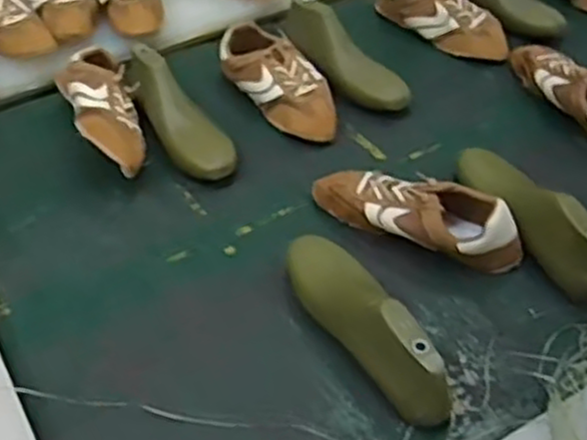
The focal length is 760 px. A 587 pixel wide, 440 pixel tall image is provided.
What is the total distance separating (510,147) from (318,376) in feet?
1.852

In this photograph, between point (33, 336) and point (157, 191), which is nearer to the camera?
point (33, 336)

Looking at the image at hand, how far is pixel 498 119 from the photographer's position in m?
1.181

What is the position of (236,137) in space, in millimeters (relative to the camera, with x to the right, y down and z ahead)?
(-85, -122, 1127)

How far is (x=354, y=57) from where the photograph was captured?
1.176 metres

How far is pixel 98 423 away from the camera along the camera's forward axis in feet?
2.512

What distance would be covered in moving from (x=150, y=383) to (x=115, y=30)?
0.638 metres

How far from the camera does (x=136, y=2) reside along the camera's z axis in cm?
121.1

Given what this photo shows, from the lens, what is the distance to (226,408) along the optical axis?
79.0 centimetres

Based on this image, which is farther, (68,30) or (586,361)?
(68,30)

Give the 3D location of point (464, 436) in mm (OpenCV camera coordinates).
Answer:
(173, 219, 764)

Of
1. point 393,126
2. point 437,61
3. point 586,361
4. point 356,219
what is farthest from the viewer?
point 437,61

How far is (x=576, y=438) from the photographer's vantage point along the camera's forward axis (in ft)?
2.313

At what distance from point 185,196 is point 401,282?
322mm

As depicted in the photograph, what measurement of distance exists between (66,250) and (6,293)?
0.098m

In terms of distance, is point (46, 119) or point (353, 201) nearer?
point (353, 201)

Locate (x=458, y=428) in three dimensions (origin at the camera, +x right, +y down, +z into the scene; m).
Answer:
(0.169, 0.213, 0.775)

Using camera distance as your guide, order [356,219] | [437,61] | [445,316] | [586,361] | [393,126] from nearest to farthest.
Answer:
[586,361] → [445,316] → [356,219] → [393,126] → [437,61]

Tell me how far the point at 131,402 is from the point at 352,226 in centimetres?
36.1

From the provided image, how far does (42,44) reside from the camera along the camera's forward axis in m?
1.161

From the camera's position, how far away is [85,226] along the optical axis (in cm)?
101.0

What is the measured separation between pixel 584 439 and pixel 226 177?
55.2 cm

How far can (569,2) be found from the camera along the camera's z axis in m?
1.385
